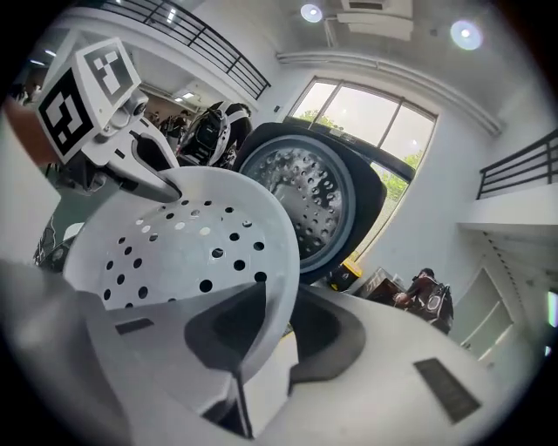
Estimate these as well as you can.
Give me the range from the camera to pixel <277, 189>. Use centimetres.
~21.5 centimetres.
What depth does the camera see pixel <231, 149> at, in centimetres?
~105.6 centimetres.
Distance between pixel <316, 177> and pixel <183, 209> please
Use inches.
~7.0 inches.
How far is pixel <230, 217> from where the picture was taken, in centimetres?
~13.6 centimetres.
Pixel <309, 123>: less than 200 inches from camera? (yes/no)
Yes.
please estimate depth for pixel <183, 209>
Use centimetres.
~13.6 centimetres.
